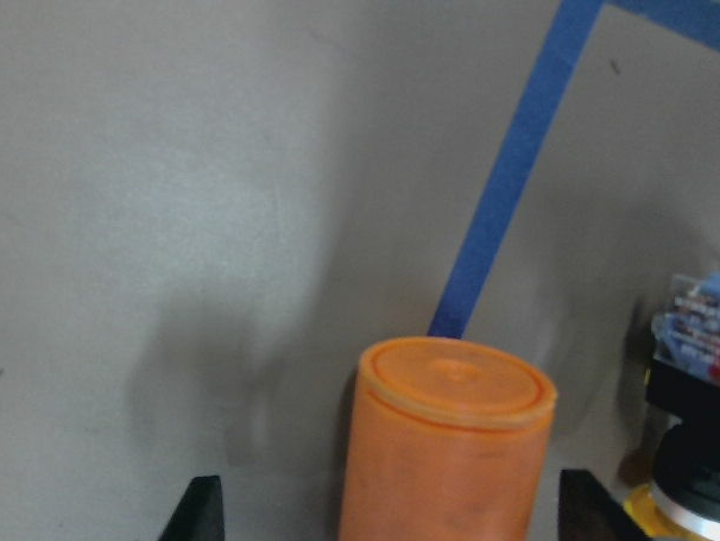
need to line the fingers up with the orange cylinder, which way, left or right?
right
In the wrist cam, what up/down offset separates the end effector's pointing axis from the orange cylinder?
3.3 centimetres up
